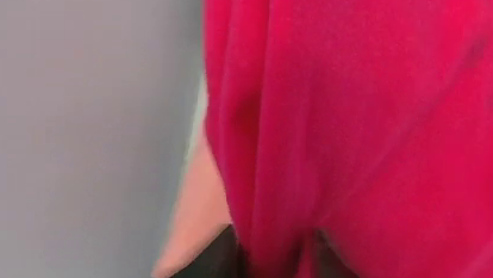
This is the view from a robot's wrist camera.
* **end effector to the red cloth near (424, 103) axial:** 5.1 centimeters
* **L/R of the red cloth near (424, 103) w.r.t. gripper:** Right
